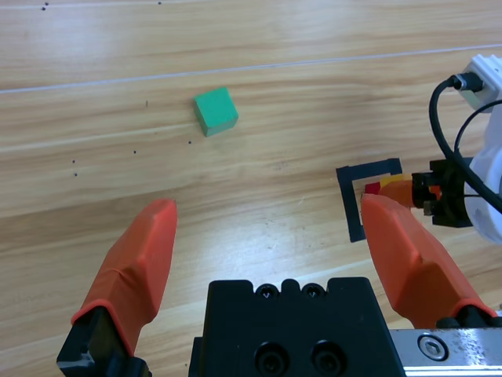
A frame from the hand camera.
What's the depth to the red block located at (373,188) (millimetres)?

417

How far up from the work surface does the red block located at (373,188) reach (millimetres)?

20

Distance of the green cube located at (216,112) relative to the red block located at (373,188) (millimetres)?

232

